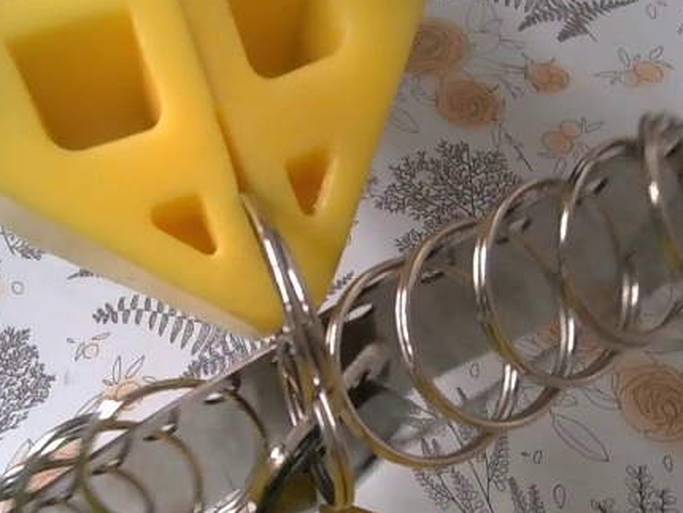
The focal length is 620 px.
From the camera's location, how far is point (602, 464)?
0.654 ft

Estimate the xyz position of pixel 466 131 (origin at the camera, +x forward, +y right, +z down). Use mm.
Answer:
(276, 53, -54)

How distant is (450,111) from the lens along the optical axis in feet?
0.93

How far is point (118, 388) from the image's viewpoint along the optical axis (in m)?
0.22

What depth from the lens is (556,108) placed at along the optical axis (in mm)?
282

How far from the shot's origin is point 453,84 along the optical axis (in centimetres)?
29.1

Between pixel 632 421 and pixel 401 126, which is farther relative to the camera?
pixel 401 126

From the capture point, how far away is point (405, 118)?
0.28 m

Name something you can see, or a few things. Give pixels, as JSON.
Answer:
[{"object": "keyring", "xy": [502, 299]}]

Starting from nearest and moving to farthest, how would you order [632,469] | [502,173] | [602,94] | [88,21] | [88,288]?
[88,21] < [632,469] < [88,288] < [502,173] < [602,94]

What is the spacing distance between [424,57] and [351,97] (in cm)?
25.5

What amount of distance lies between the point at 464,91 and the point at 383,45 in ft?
0.78

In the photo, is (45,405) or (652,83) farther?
(652,83)

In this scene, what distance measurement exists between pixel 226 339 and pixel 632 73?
0.22 meters

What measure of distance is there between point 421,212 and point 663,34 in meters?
0.15

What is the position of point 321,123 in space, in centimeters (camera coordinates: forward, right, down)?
(6.1, -0.2, -1.3)

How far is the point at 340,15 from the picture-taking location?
0.06m

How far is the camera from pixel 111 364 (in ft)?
0.72
